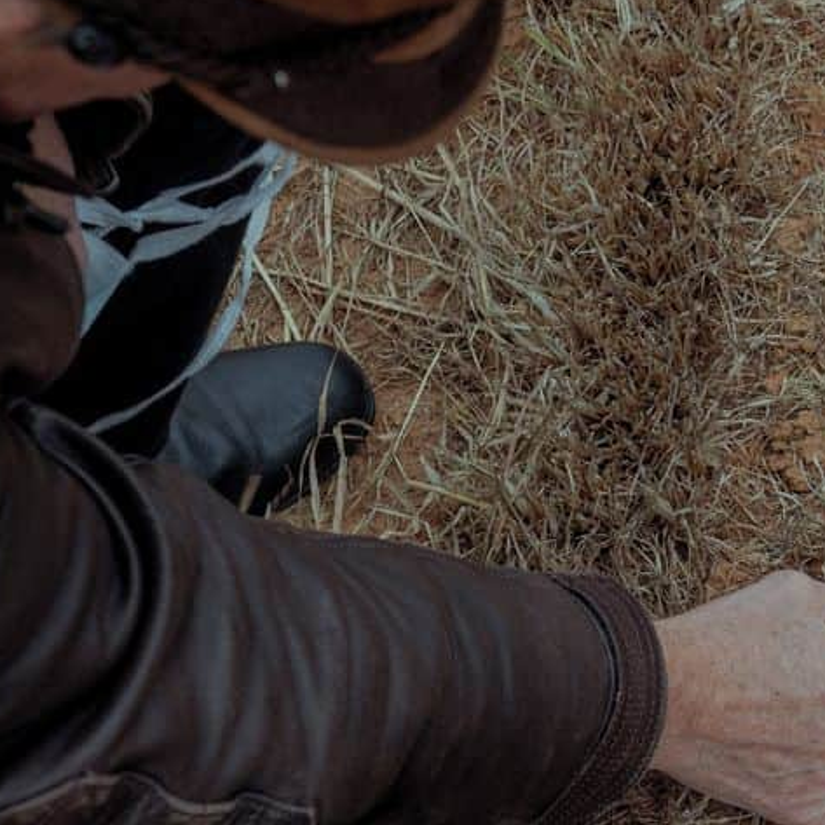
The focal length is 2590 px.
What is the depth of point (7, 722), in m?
0.924
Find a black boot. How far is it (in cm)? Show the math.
Pixel: (271, 422)
Edge pixels: (161, 457), (372, 389)
Size in the image = √((372 - 161)² + (457 - 389)²) = 222 px
Physical size ≈ 11.9 cm
Depth = focal length × physical size / size in the image = 2590 × 11.9 / 222 = 138.8 cm
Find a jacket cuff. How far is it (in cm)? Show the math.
Pixel: (623, 705)
Edge pixels: (592, 818), (632, 595)
Size in the image = √((632 - 592)² + (818 - 595)²) = 227 px
Physical size ≈ 10.0 cm
Depth = focal length × physical size / size in the image = 2590 × 10.0 / 227 = 114.1 cm
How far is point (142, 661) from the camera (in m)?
0.952
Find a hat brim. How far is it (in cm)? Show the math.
Pixel: (367, 88)
Edge pixels: (222, 117), (494, 60)
Size in the image = √((494 - 222)² + (117 - 60)²) = 278 px
Physical size ≈ 9.2 cm
Depth = focal length × physical size / size in the image = 2590 × 9.2 / 278 = 85.7 cm
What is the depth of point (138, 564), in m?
0.965
